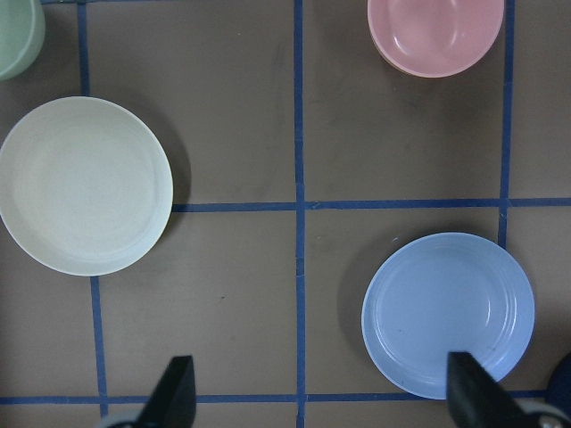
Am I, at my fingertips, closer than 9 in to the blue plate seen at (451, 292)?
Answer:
Nope
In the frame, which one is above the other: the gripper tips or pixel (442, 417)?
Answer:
The gripper tips
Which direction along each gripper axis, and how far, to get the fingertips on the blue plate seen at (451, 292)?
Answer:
7.2 in right, 2.6 in down, 13.0 in forward
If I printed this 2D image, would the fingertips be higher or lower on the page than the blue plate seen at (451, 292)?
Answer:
Lower
